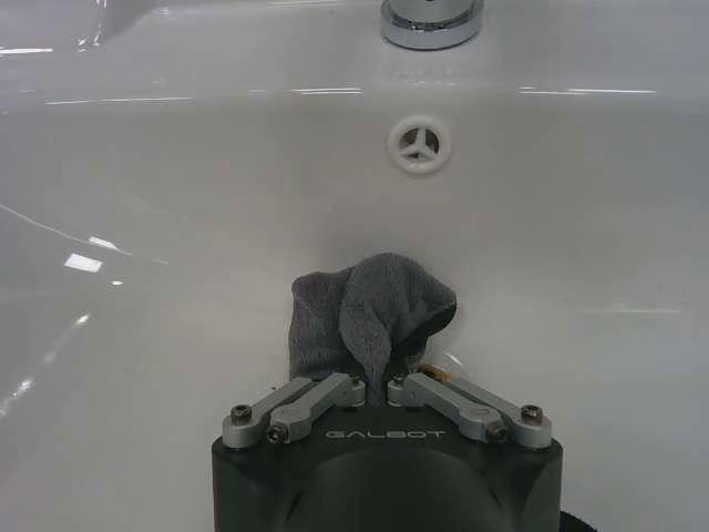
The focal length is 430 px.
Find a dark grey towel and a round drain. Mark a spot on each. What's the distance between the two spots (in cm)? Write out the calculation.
Dark grey towel: at (366, 318), depth ≈ 18.7 cm
Round drain: at (419, 141), depth ≈ 19.5 cm
Gap across the image ≈ 8.3 cm
Depth gap = 19.5 - 18.7 = 0.8 cm
Distance = √(gap across the image² + depth gap²) = √(8.3² + 0.8²) = 8.3 cm
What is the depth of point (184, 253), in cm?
25.0
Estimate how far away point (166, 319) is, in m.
0.254
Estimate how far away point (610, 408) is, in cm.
20.5
